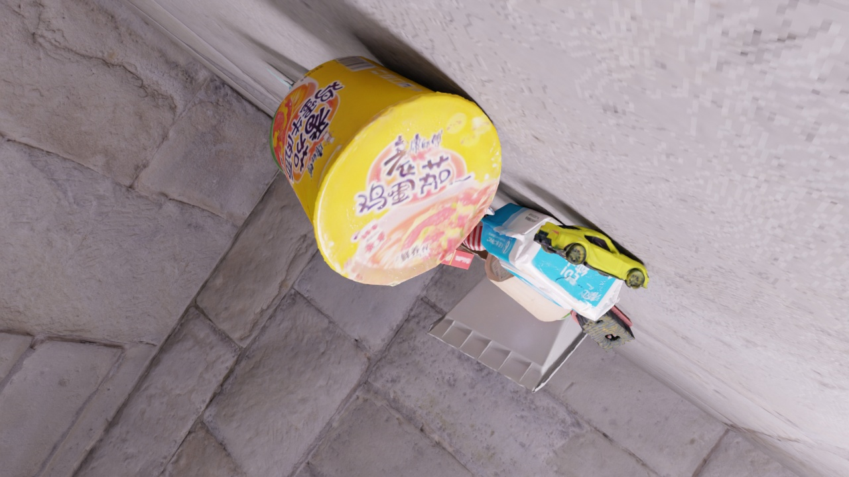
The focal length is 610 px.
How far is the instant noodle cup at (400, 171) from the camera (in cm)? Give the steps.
Endpoints: (273, 158), (501, 158)
Real span ≈ 15.7 cm
Span in pixels = 501 − 273 = 228 px
Depth = focal length × real span ÷ span in pixels = 610 × 15.7 ÷ 228 = 42.0 cm
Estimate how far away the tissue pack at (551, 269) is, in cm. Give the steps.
Endpoints: (495, 211), (605, 313)
Real span ≈ 15.1 cm
Span in pixels = √((605 − 495)² + (313 − 211)²) = 150 px
Depth = focal length × real span ÷ span in pixels = 610 × 15.1 ÷ 150 = 61.4 cm
